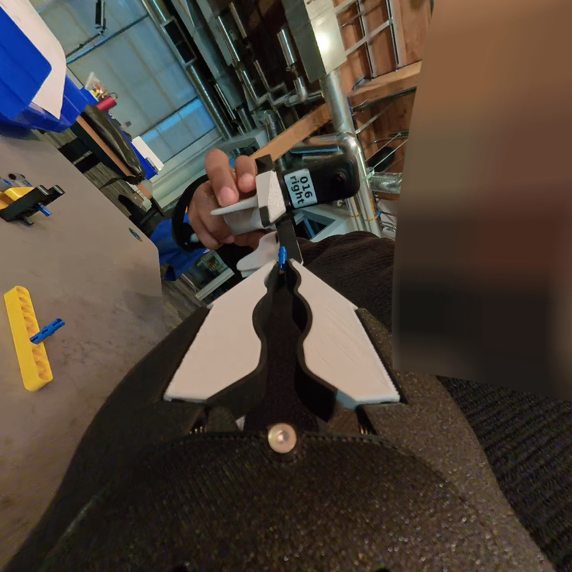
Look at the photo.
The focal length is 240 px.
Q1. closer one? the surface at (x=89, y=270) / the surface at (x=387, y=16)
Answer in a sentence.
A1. It looks like the surface at (x=89, y=270) is nearer.

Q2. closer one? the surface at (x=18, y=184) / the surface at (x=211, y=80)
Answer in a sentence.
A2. It looks like the surface at (x=18, y=184) is nearer.

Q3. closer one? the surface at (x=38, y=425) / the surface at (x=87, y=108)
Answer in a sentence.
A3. It looks like the surface at (x=38, y=425) is nearer.

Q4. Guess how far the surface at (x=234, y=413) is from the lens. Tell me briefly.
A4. Around 69 mm.

